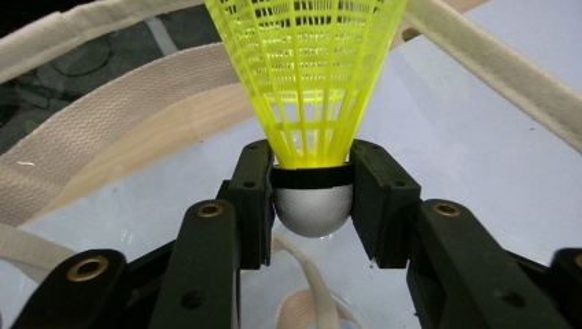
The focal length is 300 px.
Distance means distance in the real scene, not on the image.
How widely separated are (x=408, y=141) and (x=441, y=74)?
4.63 inches

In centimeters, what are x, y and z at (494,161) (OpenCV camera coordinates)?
(20.7, -0.4, 30.1)

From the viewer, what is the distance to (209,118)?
0.329 meters

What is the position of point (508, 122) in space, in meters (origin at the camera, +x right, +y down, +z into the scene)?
(0.240, -0.047, 0.326)

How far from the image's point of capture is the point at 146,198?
0.278m

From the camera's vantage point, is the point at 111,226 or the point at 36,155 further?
the point at 111,226

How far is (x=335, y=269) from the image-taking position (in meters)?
0.243

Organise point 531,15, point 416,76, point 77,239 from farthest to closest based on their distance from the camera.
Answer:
point 531,15
point 416,76
point 77,239

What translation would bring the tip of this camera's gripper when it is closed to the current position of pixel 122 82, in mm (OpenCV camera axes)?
(-91, -47, 29)

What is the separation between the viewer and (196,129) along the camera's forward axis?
32.3 cm

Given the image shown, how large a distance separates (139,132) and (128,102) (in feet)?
0.642

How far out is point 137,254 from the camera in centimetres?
25.2

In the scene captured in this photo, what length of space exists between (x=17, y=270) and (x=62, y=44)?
229mm

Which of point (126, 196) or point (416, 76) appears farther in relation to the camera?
point (416, 76)

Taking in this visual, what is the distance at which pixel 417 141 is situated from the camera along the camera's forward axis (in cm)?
31.2

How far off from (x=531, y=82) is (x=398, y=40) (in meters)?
0.355

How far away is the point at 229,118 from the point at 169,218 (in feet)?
0.403

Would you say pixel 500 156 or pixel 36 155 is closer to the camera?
pixel 36 155

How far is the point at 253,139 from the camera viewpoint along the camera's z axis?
1.009 ft

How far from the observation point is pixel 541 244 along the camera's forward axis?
10.13 inches

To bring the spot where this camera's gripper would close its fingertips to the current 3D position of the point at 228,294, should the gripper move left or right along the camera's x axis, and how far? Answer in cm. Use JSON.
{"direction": "left", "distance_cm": 2.0}

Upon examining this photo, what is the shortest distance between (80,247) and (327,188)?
26.0cm

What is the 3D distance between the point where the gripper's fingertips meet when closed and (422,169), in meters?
0.217

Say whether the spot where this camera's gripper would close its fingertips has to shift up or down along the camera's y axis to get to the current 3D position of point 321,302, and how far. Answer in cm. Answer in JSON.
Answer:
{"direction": "down", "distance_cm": 5.0}

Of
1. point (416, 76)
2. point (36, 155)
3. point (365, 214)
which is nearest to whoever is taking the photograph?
point (365, 214)

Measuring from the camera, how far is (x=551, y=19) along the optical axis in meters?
0.422

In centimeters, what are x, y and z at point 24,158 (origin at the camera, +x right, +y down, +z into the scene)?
(-10.8, -0.3, 12.0)
